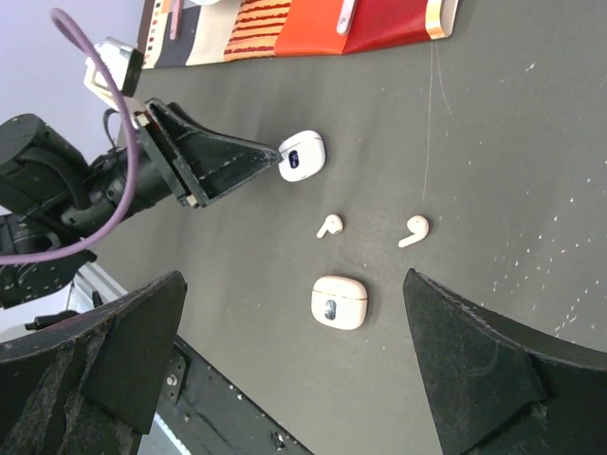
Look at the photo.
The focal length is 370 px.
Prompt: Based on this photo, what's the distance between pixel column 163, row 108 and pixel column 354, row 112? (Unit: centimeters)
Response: 17.3 centimeters

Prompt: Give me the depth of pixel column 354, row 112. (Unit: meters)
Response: 0.356 meters

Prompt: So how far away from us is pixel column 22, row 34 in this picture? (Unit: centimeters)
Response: 56.0 centimeters

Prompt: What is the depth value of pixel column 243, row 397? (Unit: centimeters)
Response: 41.9 centimeters

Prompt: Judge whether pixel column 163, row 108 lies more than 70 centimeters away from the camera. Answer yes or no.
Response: no

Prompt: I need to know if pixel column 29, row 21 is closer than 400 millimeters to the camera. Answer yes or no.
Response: no

